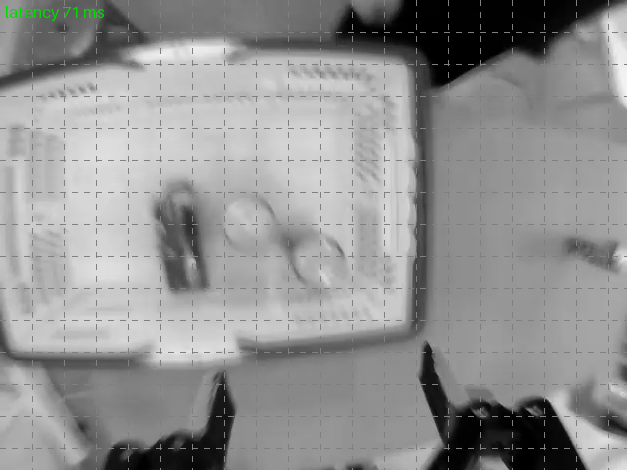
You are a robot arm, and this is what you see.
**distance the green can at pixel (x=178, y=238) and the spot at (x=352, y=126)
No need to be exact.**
approximately 24 cm

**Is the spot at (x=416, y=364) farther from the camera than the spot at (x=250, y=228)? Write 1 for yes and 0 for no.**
1

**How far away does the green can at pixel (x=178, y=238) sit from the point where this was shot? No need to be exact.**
approximately 38 cm

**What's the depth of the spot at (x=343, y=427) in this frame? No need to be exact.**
approximately 52 cm

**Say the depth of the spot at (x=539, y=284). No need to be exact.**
approximately 56 cm

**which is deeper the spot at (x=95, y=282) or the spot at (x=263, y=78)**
the spot at (x=95, y=282)

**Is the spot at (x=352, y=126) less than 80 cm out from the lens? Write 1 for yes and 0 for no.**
1

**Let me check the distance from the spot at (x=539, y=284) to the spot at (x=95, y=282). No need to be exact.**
approximately 72 cm

